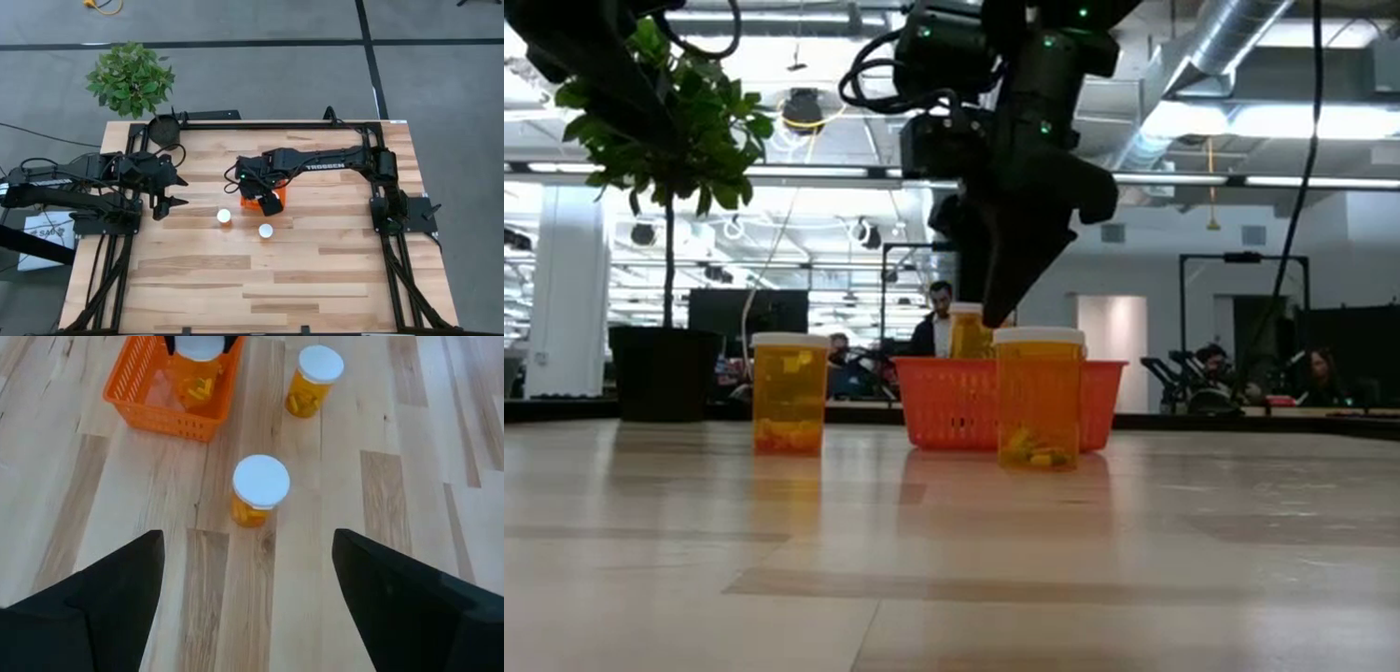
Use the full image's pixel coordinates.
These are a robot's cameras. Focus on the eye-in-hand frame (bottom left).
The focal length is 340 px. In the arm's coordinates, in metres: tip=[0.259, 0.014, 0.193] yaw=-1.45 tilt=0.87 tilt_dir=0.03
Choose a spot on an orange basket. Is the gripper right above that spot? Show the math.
Orange basket: at (163, 390)
Spot straight below the gripper: (211, 626)
Gap right in the image: about -0.058 m
Gap up in the image: about 0.243 m
Image right, in the arm's axes = (cos(yaw), sin(yaw)) = (cos(-1.45), sin(-1.45)) = (0.121, -0.993)
Image up, in the arm's axes = (-sin(yaw), cos(yaw)) = (0.993, 0.121)
Move = gap right * image right + gap up * image up = -0.058 * (0.121, -0.993) + 0.243 * (0.993, 0.121) = (0.234, 0.087) m
New position = tip + move = (0.259, 0.014) + (0.234, 0.087) = (0.493, 0.101) m
Distance to move = sqrt(0.234^2 + 0.087^2) = 0.250 m
Lined up (within 0.02 m)? 0.250 >= 0.02, so no
